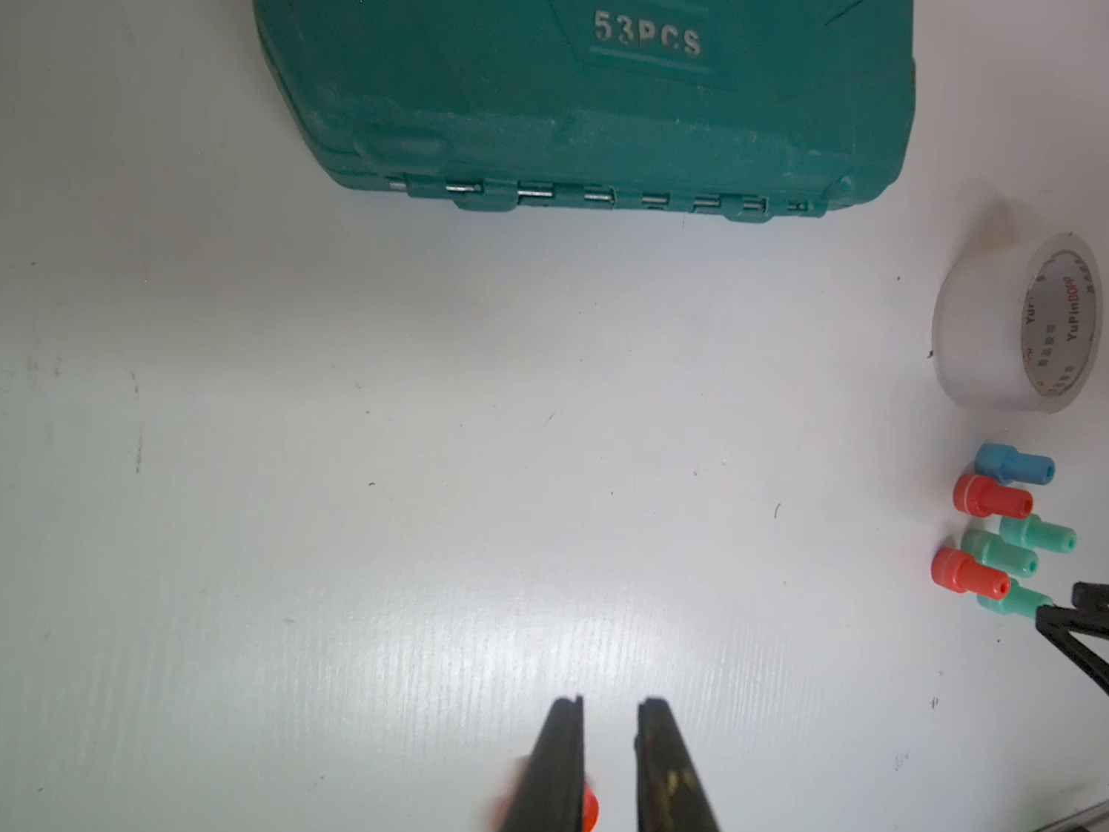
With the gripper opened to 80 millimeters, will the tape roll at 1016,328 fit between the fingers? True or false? false
